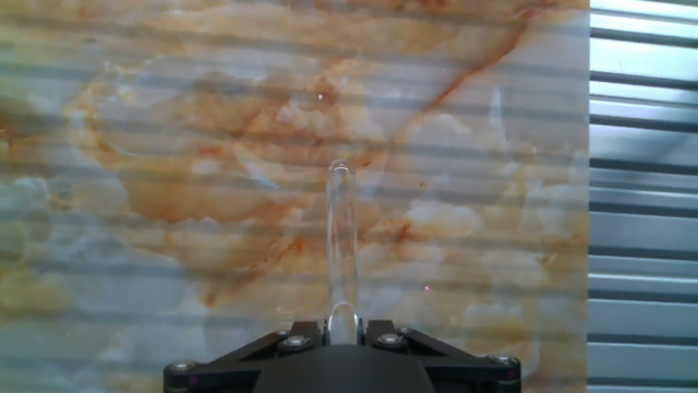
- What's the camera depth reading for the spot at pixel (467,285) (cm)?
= 44.0
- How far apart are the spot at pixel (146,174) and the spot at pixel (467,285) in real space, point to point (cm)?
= 29.4
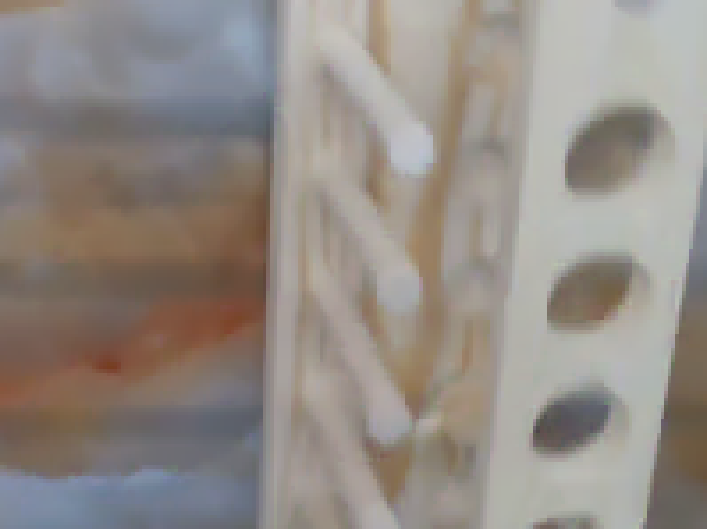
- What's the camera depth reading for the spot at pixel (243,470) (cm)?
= 41.1
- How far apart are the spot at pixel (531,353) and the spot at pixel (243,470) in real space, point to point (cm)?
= 11.9
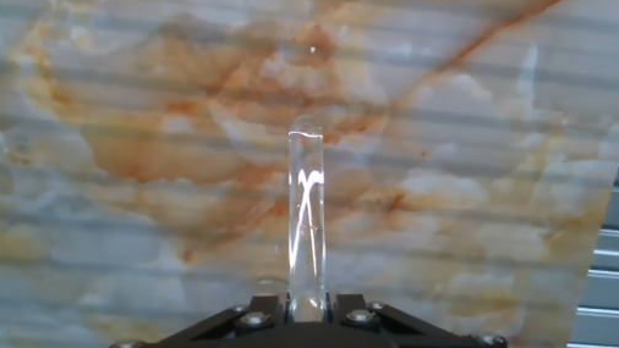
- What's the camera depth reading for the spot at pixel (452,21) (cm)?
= 38.7
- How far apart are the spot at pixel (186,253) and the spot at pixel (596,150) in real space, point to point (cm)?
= 33.6
